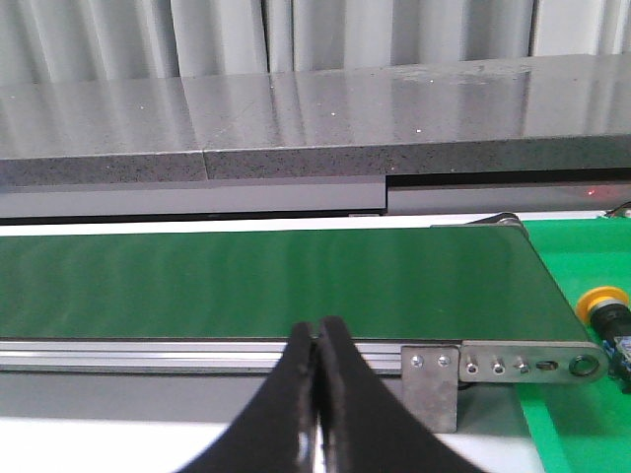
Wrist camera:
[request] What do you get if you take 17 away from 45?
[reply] It's 28.
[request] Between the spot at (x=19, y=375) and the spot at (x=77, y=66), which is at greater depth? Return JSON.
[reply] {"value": "spot at (x=77, y=66)"}
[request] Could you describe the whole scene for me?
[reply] A wide dark green panel sits behind a silvery metal rail, with a bright green surface on the right holding a yellow-orange ring and a dark object. Behind the panel is a long grey speckled slab, and pale vertical folds or panels fill the background. A dark, blurry pointed shape pokes up from the bottom of the view.
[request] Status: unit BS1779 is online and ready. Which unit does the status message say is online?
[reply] The status message says unit BS1779 is online.
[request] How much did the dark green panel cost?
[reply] I can't tell from the photo.
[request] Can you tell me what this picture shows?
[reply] It shows a dark green panel set along a metal rail, with a bright green surface to the right and a long grey speckled slab behind it.
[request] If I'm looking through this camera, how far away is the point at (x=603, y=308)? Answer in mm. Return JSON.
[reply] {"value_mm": 370}
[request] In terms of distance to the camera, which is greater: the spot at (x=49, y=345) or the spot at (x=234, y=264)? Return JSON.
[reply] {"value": "spot at (x=234, y=264)"}
